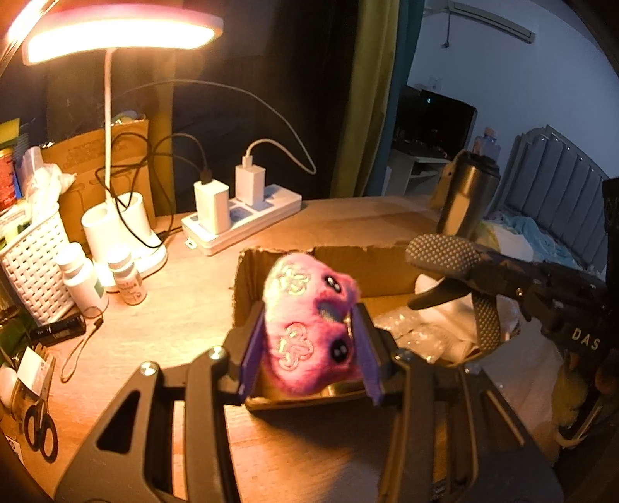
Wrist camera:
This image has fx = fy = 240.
Which one's further back, the open cardboard box at 348,266 or the fluffy pink plush toy at 305,329?
A: the fluffy pink plush toy
B: the open cardboard box
B
Depth of the power strip at 240,220 from the viewer?
A: 111.8 cm
B: 47.5 cm
C: 72.9 cm
D: 31.0 cm
D
Which is further into the scene, the spot at 154,337 or the spot at 384,68?
A: the spot at 154,337
B: the spot at 384,68
B
How far is the spot at 117,311 from me, looking through this camera?
A: 64.2 cm
B: 18.9 cm
C: 10.3 cm
D: 34.9 cm
B
